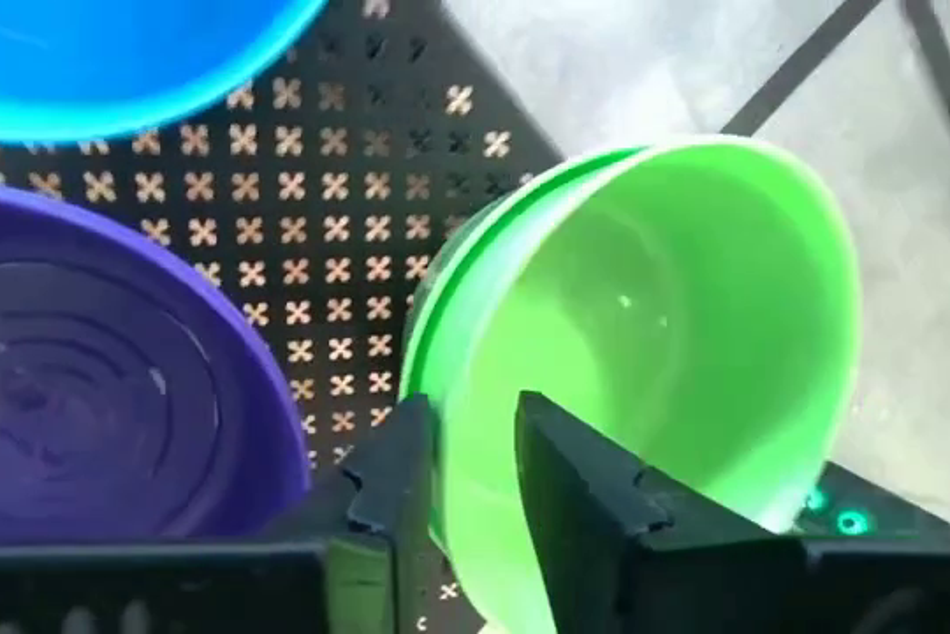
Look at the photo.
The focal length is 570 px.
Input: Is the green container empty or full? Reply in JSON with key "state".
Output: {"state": "empty"}
Input: For the next grasp on the purple bowl at column 44, row 388, shift left or shift right?
Output: Left.
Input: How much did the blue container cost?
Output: I can't tell its price from the photo.
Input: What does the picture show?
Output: A dark robot gripper is at the rim of a green cup-like container, with purple and blue containers nearby on a dark surface patterned with small crosses.
